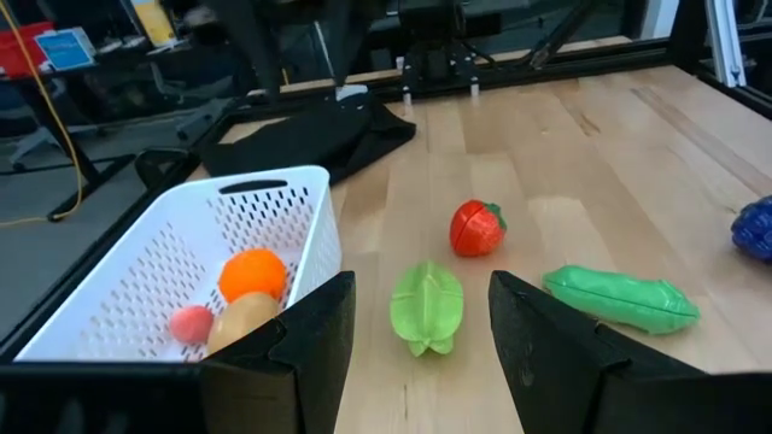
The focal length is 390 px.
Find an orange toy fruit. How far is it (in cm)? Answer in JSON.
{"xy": [253, 270], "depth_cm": 30.3}
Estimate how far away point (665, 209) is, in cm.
34.0
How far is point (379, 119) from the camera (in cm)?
54.2
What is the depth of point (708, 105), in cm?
47.6
